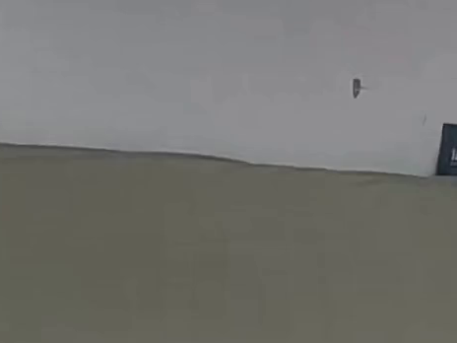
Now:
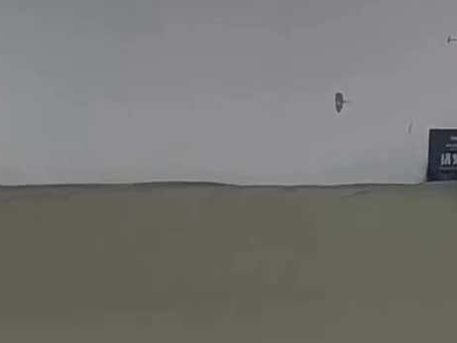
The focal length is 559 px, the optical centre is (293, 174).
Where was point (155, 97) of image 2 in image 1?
[169, 67]
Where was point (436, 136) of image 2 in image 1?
[449, 131]
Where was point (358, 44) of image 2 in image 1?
[379, 32]
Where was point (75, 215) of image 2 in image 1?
[80, 181]
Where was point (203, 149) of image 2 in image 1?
[213, 124]
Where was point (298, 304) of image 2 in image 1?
[311, 290]
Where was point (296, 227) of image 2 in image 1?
[307, 211]
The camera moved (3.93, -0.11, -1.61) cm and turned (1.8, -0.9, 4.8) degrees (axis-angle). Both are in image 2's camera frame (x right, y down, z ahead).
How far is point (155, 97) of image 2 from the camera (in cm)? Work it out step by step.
In image 1: (169, 67)
Lens distortion: small
Corrected for the turn = (169, 67) rotated by (-1.8, 0.9, -4.8) degrees = (171, 96)
Parallax in x = 171 - 155 = 16 px
Pixels from centre = 171 - 293 = -122 px
Depth = (focal length * move right - pixels from centre * move ahead) / parallax = (559 * 3.93 - (-122) * (-1.61)) / 16 = (2196.87 - 196.42) / 16 = 2000.45 / 16 = 125.0 cm
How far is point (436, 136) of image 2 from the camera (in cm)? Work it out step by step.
In image 1: (449, 131)
Lens distortion: small
Corrected for the turn = (449, 131) rotated by (-1.8, 0.9, -4.8) degrees = (455, 135)
Parallax in x = 455 - 436 = 19 px
Pixels from centre = 455 - 293 = 162 px
Depth = (focal length * move right - pixels from centre * move ahead) / parallax = (559 * 3.93 - 162 * (-1.61)) / 19 = (2196.87 - (-260.82)) / 19 = 2457.69 / 19 = 129.4 cm
